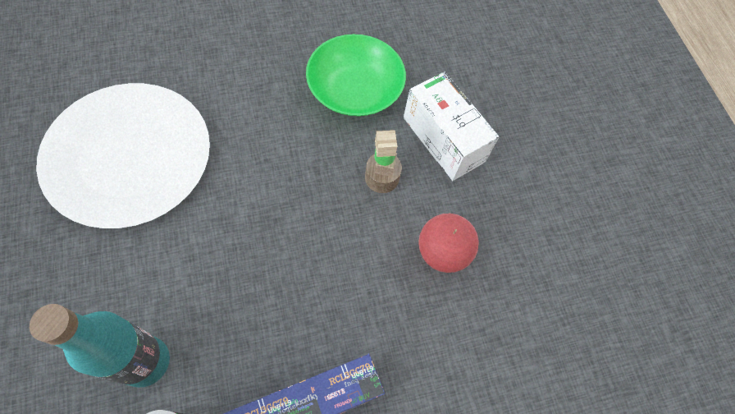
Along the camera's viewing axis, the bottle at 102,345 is 476 mm out.
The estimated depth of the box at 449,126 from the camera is 706 mm.
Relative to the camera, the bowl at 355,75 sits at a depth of 816 mm.
